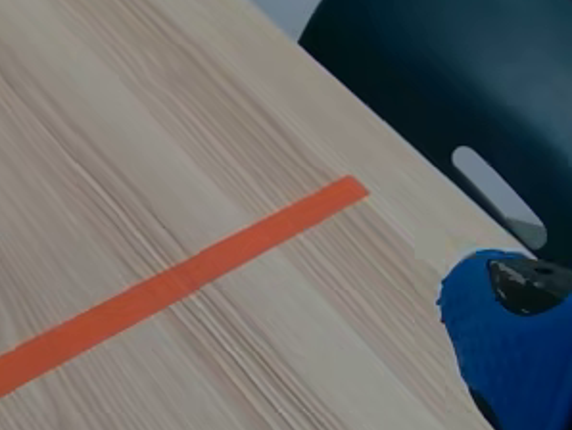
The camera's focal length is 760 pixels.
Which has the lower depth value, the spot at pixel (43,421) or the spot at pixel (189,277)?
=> The spot at pixel (43,421).
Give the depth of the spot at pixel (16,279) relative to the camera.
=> ~15.4 inches.
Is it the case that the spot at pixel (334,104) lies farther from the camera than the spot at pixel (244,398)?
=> Yes.
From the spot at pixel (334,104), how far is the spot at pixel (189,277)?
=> ~7.7 inches.
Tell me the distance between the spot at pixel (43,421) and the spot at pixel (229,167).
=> ~8.1 inches.
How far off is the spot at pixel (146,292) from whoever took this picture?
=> ~16.1 inches.
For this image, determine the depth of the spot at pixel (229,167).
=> ~19.1 inches.
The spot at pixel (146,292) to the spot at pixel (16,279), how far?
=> ~2.8 inches.
